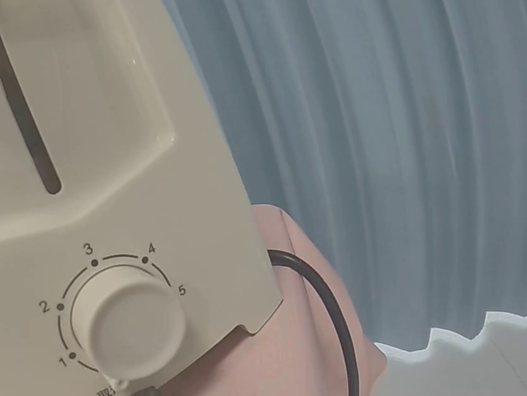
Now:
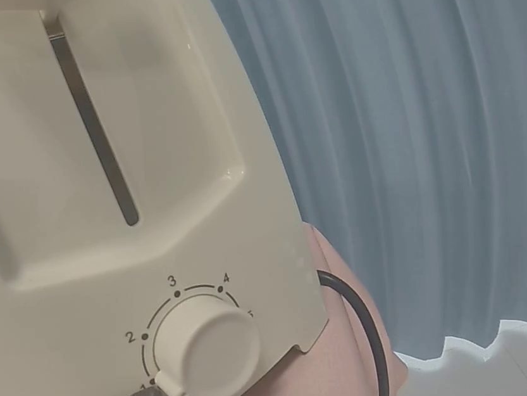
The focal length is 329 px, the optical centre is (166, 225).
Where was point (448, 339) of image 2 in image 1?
[433, 331]
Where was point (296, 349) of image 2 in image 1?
[241, 330]
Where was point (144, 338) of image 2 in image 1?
[59, 308]
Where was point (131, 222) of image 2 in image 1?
[52, 190]
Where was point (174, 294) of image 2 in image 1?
[91, 263]
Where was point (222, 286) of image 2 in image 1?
[147, 257]
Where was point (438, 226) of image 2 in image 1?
[422, 217]
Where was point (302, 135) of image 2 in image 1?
[283, 126]
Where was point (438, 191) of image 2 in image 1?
[422, 182]
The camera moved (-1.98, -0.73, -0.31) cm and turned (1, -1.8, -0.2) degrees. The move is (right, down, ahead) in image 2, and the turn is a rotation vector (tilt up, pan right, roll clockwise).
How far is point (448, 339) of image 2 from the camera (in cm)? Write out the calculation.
Match in image 1: (433, 331)
Lens distortion: too large to triangulate
Estimated depth ≈ 78.5 cm
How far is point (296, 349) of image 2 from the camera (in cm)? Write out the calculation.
Match in image 1: (241, 330)
Lens distortion: too large to triangulate
Estimated depth ≈ 12.1 cm
